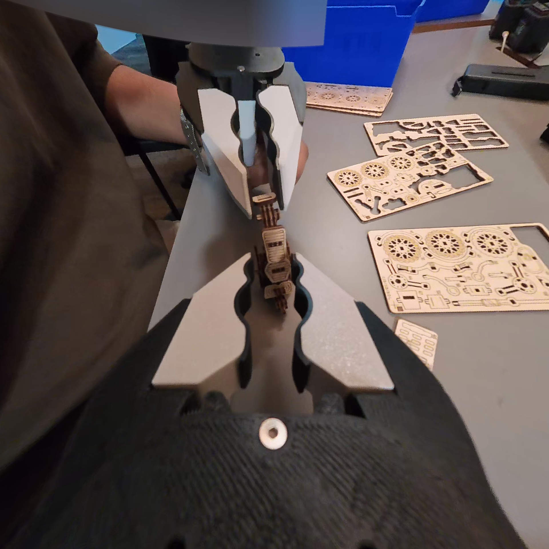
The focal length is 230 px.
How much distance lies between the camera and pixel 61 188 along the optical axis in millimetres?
196

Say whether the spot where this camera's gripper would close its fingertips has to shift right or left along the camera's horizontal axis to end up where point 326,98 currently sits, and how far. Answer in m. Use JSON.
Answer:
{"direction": "right", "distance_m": 0.091}

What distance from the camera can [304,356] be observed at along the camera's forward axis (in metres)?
0.072

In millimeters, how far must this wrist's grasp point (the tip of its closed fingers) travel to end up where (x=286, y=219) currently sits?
116

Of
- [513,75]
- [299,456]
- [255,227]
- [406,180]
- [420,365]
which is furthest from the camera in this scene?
[513,75]

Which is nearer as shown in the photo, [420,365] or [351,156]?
[420,365]

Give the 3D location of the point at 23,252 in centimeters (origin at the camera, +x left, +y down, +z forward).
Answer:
(17.9, -1.6, 16.4)

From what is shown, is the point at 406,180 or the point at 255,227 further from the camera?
the point at 406,180

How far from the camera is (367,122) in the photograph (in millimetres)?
351

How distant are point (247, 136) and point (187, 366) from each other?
0.202 meters

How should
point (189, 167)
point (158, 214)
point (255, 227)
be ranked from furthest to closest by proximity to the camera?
point (189, 167) > point (158, 214) > point (255, 227)

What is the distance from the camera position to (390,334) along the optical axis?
0.259 ft

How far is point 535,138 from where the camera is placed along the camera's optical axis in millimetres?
304

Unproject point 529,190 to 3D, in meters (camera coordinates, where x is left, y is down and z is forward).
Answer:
(-0.280, -0.093, 0.253)

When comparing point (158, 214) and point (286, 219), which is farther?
point (158, 214)

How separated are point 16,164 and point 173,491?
23.0 centimetres

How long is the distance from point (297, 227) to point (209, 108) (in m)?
0.131

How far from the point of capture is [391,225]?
242mm

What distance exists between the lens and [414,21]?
0.332 meters

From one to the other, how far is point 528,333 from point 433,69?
0.532 metres

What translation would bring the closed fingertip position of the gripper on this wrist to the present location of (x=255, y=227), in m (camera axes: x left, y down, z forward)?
(0.021, -0.037, 0.100)

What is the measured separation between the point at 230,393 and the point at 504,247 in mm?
274

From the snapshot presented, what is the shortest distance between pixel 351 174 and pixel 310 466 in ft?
0.999

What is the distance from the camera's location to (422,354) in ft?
0.553

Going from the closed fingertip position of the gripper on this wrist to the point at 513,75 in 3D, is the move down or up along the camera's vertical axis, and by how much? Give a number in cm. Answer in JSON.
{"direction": "up", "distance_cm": 30.1}

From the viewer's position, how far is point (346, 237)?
0.778 ft

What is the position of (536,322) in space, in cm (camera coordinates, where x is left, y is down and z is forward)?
(-20.1, 3.7, 17.7)
